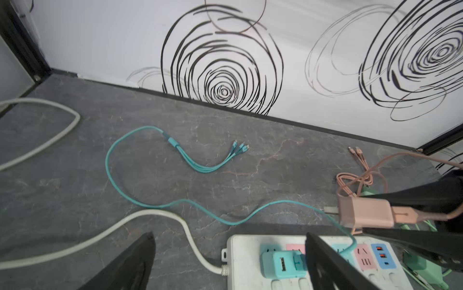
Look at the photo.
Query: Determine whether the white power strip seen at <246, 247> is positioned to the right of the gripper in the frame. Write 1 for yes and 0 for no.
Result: 1
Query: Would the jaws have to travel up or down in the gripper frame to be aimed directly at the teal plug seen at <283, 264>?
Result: down
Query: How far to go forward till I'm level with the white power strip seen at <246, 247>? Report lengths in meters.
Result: 0.084
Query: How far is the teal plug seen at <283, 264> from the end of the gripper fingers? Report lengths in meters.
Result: 0.138
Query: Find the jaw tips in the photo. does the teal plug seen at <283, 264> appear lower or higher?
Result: lower
